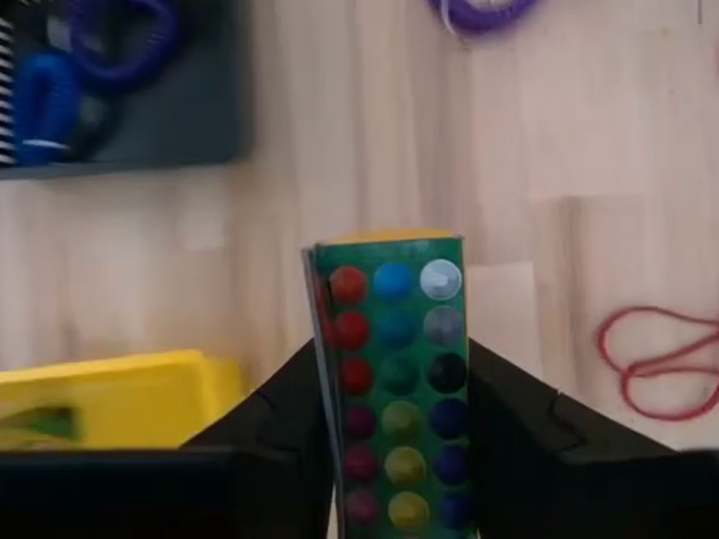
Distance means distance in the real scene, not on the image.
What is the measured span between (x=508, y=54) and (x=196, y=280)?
6.91 inches

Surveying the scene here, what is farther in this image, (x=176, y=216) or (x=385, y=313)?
(x=176, y=216)

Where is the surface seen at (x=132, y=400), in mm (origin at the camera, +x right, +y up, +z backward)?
(-112, -65, -235)

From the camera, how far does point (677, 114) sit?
202 mm

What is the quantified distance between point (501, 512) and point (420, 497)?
15 mm

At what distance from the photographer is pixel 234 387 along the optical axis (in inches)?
8.43

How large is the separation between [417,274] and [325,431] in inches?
1.20

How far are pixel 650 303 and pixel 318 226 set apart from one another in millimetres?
146

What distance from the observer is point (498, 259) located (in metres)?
0.212

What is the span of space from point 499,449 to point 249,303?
17.2cm

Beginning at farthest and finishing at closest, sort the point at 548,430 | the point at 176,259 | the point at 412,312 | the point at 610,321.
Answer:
the point at 176,259
the point at 610,321
the point at 412,312
the point at 548,430

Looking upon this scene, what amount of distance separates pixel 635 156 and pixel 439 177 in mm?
81

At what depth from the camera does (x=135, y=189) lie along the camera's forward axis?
9.40 inches

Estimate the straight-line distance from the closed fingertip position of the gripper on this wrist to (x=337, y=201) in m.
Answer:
0.126

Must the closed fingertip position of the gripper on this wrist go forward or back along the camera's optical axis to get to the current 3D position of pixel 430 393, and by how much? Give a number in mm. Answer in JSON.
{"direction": "back", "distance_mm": 26}

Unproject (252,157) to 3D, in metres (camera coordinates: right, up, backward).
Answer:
(-0.051, 0.053, -0.229)

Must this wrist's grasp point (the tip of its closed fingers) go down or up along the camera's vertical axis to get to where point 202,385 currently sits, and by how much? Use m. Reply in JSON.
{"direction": "down", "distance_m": 0.021}

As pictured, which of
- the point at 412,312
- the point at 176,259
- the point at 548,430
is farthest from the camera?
the point at 176,259

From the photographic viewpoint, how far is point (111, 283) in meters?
0.240

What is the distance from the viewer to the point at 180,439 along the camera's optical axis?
0.762ft

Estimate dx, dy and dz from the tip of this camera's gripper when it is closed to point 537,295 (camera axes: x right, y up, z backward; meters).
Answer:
(0.068, 0.009, -0.100)

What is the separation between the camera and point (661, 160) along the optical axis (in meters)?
0.203

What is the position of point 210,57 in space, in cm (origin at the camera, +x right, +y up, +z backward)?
(-7.2, 10.2, -23.1)

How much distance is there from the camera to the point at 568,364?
20.7 centimetres

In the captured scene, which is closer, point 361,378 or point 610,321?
point 361,378

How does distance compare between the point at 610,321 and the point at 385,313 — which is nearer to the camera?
the point at 385,313

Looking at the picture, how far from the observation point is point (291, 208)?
0.743 feet
